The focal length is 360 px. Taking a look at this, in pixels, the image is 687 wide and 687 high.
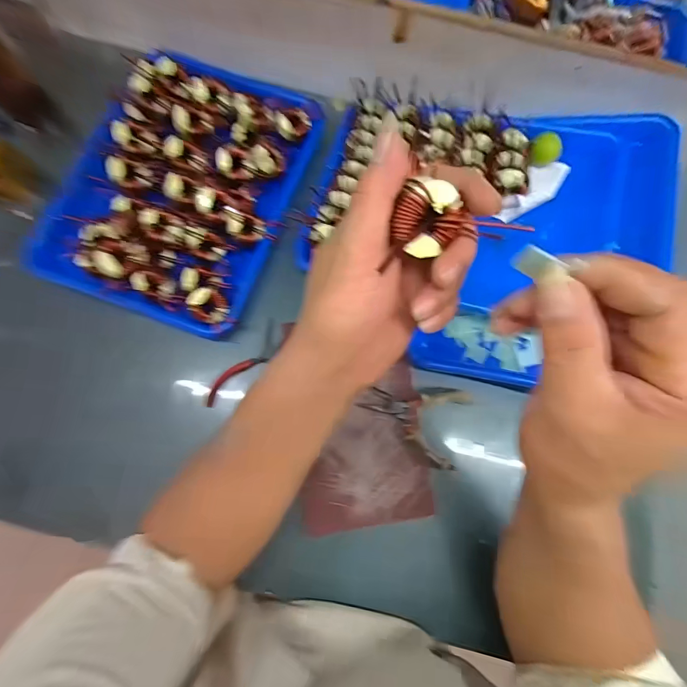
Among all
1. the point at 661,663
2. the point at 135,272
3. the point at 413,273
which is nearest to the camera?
the point at 413,273

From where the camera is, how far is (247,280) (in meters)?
0.414

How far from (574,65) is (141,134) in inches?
19.62

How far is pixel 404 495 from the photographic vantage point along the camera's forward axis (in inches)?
15.26

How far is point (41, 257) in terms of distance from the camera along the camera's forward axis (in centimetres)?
41.0

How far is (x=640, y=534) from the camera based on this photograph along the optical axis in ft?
1.318

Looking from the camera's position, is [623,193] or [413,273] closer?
[413,273]

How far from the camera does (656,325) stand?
14.5cm

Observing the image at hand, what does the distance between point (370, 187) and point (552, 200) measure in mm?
368

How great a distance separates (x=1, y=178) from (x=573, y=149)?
0.656 m

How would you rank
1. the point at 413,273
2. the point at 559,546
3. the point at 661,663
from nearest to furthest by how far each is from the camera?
the point at 413,273, the point at 559,546, the point at 661,663

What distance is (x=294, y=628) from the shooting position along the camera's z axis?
32.0 cm

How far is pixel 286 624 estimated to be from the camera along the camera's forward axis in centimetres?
32.3

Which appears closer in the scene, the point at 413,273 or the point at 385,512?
the point at 413,273

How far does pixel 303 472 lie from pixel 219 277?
250 mm

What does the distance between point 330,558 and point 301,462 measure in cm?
22.7

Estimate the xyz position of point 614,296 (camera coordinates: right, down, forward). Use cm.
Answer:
(11.1, -1.9, 15.0)

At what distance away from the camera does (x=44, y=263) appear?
0.412 metres

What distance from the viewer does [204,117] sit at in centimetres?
44.3

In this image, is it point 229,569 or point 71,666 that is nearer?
point 71,666

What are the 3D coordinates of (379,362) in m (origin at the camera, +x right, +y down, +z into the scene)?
(0.022, 0.012, 0.225)

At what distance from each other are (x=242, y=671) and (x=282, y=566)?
0.444 feet

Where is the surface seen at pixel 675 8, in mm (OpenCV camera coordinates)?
(479, -482, 525)
